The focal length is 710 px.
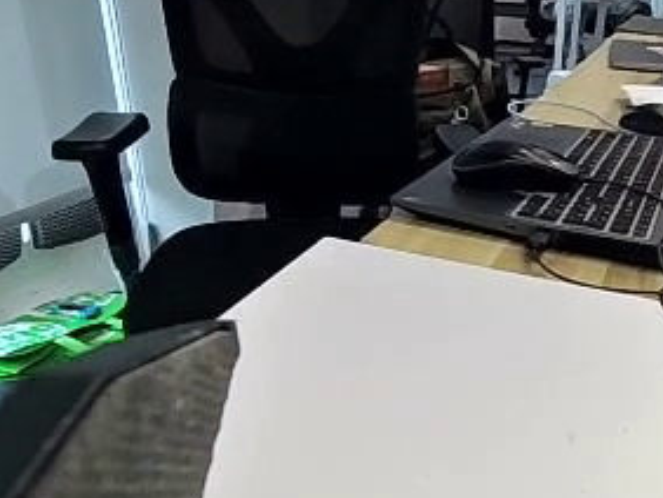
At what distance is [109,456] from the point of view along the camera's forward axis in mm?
71

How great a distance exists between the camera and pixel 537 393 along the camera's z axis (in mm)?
376

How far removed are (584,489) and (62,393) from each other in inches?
11.21

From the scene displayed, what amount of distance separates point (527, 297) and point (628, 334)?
78mm

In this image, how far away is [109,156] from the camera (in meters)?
1.16

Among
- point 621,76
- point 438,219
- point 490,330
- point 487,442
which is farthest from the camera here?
point 621,76

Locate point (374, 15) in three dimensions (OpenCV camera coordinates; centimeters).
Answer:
(8.5, -41.5, 133.4)

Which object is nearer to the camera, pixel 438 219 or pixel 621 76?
pixel 438 219

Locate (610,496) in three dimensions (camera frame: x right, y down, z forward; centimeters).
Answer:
(12.5, 11.2, 29.7)

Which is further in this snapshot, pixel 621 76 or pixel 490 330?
pixel 621 76

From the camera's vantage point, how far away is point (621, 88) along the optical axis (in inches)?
47.68

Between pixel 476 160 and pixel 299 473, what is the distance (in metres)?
0.43

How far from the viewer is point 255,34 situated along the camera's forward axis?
4.458ft

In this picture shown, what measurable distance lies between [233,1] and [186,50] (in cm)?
12.4

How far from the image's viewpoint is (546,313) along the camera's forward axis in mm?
461

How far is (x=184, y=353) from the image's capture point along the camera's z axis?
0.09 metres

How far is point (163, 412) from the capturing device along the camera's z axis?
8.2 cm

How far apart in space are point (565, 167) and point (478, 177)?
82mm

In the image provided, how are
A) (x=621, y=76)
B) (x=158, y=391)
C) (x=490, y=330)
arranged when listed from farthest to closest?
1. (x=621, y=76)
2. (x=490, y=330)
3. (x=158, y=391)

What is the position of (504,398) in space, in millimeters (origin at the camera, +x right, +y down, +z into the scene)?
(94, 82, 376)

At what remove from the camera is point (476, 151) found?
2.291 feet

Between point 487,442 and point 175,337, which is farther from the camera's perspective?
point 487,442

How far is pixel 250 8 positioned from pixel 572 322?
1.05m
